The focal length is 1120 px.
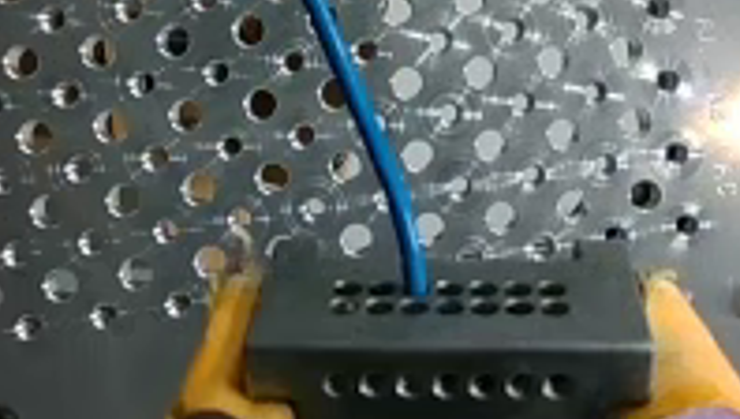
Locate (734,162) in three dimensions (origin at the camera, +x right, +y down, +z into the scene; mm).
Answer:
(100, -13, 303)

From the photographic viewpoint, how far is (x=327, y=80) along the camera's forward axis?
0.301m

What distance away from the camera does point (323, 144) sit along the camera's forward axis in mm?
303

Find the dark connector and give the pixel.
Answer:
(457, 304)

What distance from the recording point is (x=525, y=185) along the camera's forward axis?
0.997 ft

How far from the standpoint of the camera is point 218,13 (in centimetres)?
29.9

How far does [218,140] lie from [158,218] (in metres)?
0.027

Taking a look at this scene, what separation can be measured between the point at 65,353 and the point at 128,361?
0.056ft

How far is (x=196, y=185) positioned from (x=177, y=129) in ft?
0.052

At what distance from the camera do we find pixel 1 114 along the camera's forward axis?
30.3cm

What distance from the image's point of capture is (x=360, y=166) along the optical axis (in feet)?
0.996

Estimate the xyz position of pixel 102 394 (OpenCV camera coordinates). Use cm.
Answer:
(-7.2, 5.0, 31.1)

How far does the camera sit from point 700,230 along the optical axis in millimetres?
305

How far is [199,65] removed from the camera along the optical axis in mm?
301
